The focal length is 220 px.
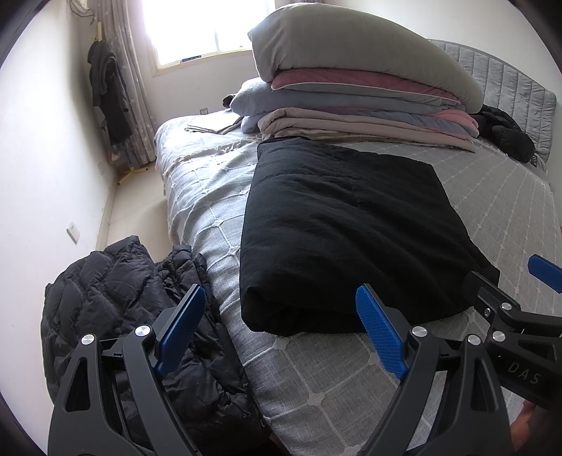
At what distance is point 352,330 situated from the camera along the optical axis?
21.0 centimetres

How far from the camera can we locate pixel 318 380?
0.181 meters

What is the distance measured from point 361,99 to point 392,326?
66.3cm

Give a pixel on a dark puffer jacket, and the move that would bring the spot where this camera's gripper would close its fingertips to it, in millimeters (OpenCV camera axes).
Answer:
(116,301), offset (-214, 62, 82)

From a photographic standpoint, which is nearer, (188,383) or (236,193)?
(188,383)

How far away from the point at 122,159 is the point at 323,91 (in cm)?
239.9

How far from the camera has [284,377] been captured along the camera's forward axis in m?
0.188

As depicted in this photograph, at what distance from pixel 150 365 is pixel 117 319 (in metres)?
0.225

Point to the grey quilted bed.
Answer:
(509, 207)

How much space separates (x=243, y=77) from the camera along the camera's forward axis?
7.432 ft

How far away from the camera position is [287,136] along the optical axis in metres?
0.563

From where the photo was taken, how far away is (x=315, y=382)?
0.588 ft

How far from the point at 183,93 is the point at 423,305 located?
2.820m

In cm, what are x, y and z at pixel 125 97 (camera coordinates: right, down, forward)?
(-154.1, -131.3, 145.9)

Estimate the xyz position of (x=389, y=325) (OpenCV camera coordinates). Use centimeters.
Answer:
(4.4, 3.9, 7.3)

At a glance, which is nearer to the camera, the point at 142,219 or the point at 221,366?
the point at 221,366

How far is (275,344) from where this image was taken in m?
0.215

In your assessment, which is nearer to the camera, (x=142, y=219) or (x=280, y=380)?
(x=280, y=380)

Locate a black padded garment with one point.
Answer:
(347, 231)

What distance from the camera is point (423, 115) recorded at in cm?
54.8
